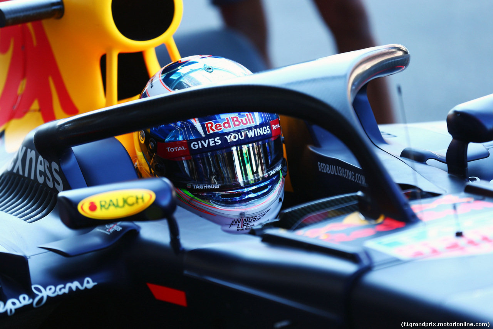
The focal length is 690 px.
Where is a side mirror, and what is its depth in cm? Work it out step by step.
Pixel: (118, 202)
Endpoints: (59, 209), (174, 196)
Span in pixels = sqrt((174 - 59)^2 + (209 - 196)^2) = 116 px
Actual span: about 15.7 cm
Distance from the camera = focal length * actual span / span in pixels = 690 * 15.7 / 116 = 93.4 cm
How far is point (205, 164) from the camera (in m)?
1.321
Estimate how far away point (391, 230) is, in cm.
96.3
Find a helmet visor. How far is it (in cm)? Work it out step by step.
Pixel: (227, 166)
Endpoints: (166, 176), (282, 156)
Span in pixels = sqrt((282 - 166)^2 + (176 - 156)^2) = 118 px
Actual span: about 22.5 cm
Distance from the camera = focal length * actual span / span in pixels = 690 * 22.5 / 118 = 131.6 cm
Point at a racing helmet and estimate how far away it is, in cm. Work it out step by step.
Pixel: (215, 151)
Endpoints: (162, 68), (261, 223)
Span in pixels = sqrt((261 - 162)^2 + (223 - 68)^2) = 184 px
Actual span: about 35.6 cm
Distance from the camera = focal length * actual span / span in pixels = 690 * 35.6 / 184 = 133.5 cm
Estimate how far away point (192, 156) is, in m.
1.319
